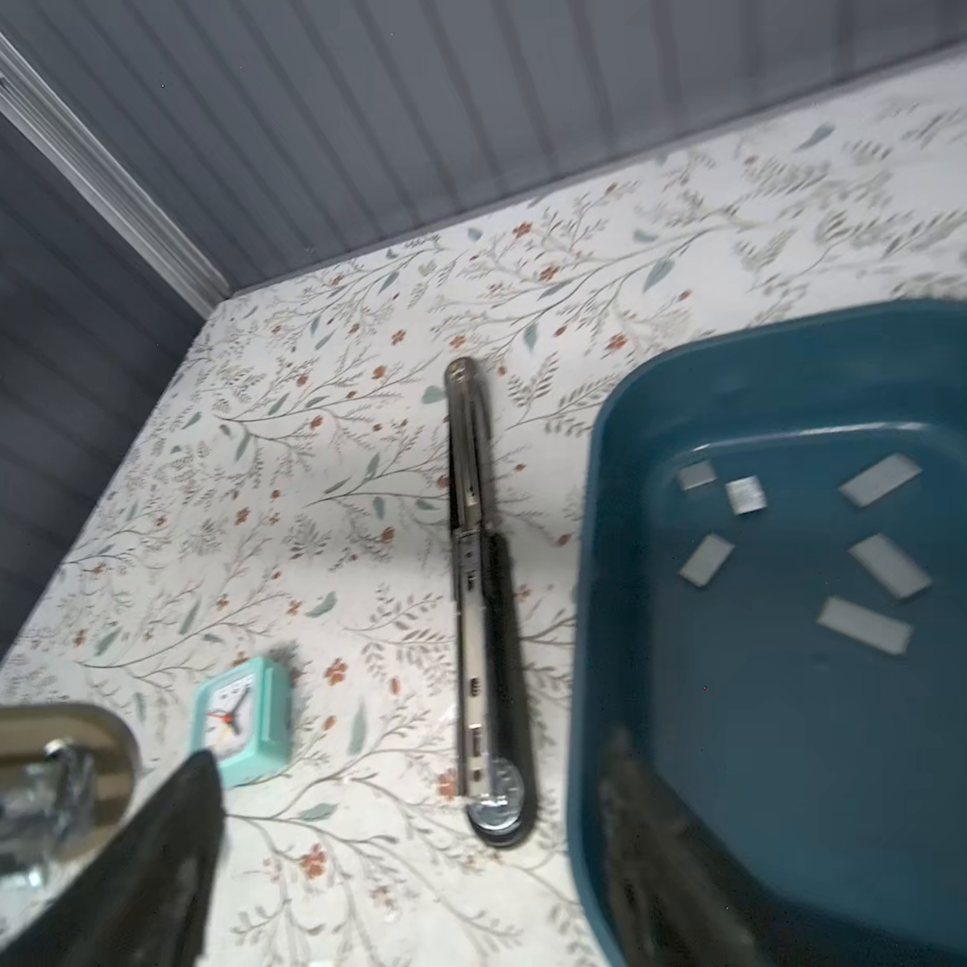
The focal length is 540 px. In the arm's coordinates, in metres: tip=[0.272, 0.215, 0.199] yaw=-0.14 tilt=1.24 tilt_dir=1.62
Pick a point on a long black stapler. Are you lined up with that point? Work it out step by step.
Long black stapler: pixel (482, 587)
Where the gripper would land if lowered vertically: (594, 874)
Error right in the image ≈ -0.040 m
Error up in the image ≈ 0.128 m
Image right, in the arm's axes = (cos(yaw), sin(yaw)) = (cos(-0.14), sin(-0.14)) = (0.990, -0.140)
Image up, in the arm's axes = (-sin(yaw), cos(yaw)) = (0.140, 0.990)
Move = error right × image right + error up × image up = -0.040 × (0.990, -0.140) + 0.128 × (0.140, 0.990) = (-0.022, 0.132) m
New position = tip + move = (0.272, 0.215) + (-0.022, 0.132) = (0.250, 0.347) m
Length of the move = √((-0.022)² + 0.132²) = 0.134 m
Lined up (within 0.02 m)? 0.134 ≥ 0.02, so no
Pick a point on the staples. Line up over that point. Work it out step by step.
Staples: pixel (863, 625)
Where the gripper would land if lowered vertically: (594, 874)
Error right in the image ≈ 0.115 m
Error up in the image ≈ 0.076 m
Image right, in the arm's axes = (cos(yaw), sin(yaw)) = (cos(-0.14), sin(-0.14)) = (0.990, -0.140)
Image up, in the arm's axes = (-sin(yaw), cos(yaw)) = (0.140, 0.990)
Move = error right × image right + error up × image up = 0.115 × (0.990, -0.140) + 0.076 × (0.140, 0.990) = (0.124, 0.059) m
New position = tip + move = (0.272, 0.215) + (0.124, 0.059) = (0.396, 0.274) m
Length of the move = √(0.124² + 0.059²) = 0.137 m
Lined up to begin with (within 0.02 m)? 0.137 ≥ 0.02, so no
